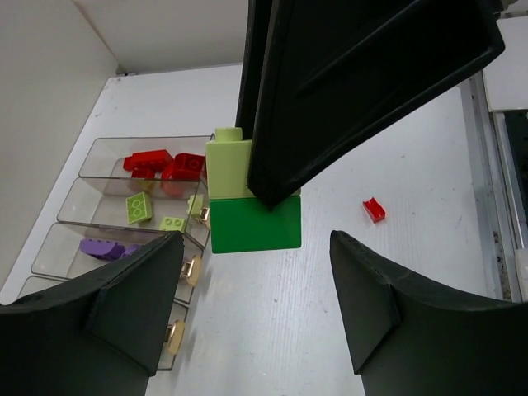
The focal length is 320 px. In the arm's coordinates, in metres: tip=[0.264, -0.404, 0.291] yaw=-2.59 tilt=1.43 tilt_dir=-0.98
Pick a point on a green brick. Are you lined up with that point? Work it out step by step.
Green brick: pixel (244, 226)
Spot straight below the gripper: (253, 237)
Offset right in the image ≈ 0.007 m (measured in the arm's xy plane; from this camera angle, the point appears left of the landing spot)
Offset up in the image ≈ -0.013 m (measured in the arm's xy plane; from this camera angle, the point appears above the landing spot)
Image right, in the arm's axes = (cos(yaw), sin(yaw)) = (cos(-2.59), sin(-2.59)) = (-0.852, -0.524)
Image up, in the arm's axes = (-sin(yaw), cos(yaw)) = (0.524, -0.852)
Move = offset right · image right + offset up · image up = 0.007 · (-0.852, -0.524) + (-0.013) · (0.524, -0.852) = (-0.013, 0.007) m
Target = tip + move = (0.264, -0.404) + (-0.013, 0.007) = (0.251, -0.397) m
Distance to move = √((-0.013)² + 0.007²) = 0.015 m
Lined up (within 0.02 m)? 0.015 < 0.02, so yes
